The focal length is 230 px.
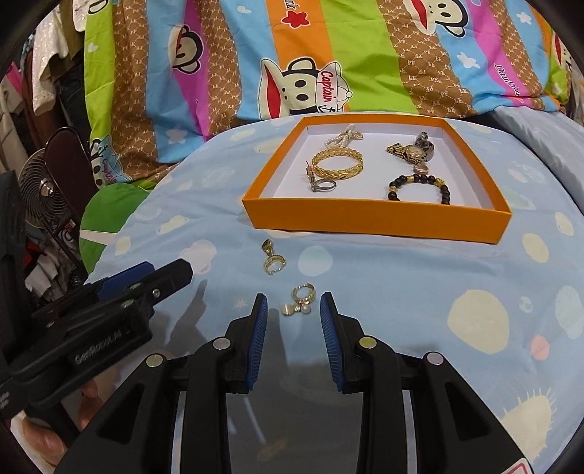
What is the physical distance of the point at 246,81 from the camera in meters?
0.449

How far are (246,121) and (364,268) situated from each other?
490 mm

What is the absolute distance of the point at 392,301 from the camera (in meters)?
0.124

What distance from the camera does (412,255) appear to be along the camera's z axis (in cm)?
14.0

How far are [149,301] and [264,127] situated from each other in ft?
1.255

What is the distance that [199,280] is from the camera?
172 mm

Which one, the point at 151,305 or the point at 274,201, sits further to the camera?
the point at 274,201

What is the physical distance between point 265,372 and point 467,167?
0.259 metres

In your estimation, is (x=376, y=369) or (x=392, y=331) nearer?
(x=376, y=369)

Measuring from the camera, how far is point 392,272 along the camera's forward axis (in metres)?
0.137

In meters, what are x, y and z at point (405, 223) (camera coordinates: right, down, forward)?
(0.077, -0.015, 0.142)

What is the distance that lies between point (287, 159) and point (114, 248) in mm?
266

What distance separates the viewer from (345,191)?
20.2cm

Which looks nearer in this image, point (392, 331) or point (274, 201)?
point (392, 331)

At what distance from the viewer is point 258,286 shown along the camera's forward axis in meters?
0.155

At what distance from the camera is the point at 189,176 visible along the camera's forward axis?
1.037ft

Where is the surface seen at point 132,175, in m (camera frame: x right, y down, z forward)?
(-0.441, -0.190, 0.482)

